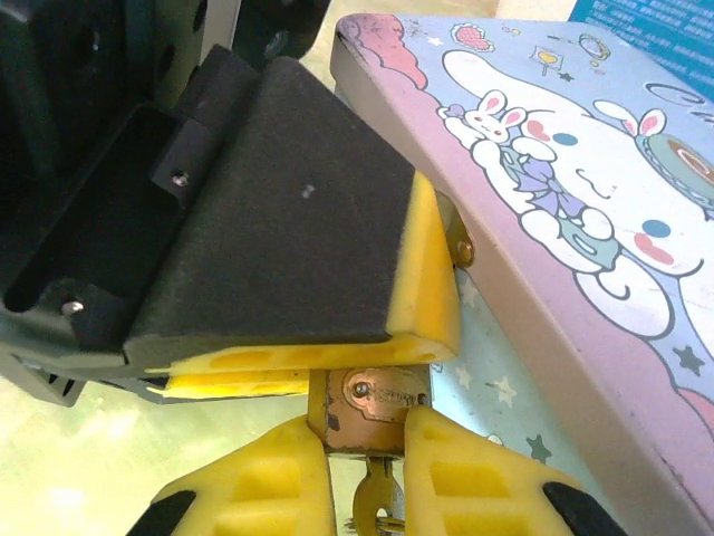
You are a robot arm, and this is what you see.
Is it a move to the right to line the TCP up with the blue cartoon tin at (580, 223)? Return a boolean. true
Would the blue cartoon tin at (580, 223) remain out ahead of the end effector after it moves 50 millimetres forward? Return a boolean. false
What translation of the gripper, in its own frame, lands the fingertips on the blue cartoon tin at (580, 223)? 54 millimetres to the right; 36 millimetres up; 35 millimetres forward
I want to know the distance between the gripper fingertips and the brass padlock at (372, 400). 14 millimetres
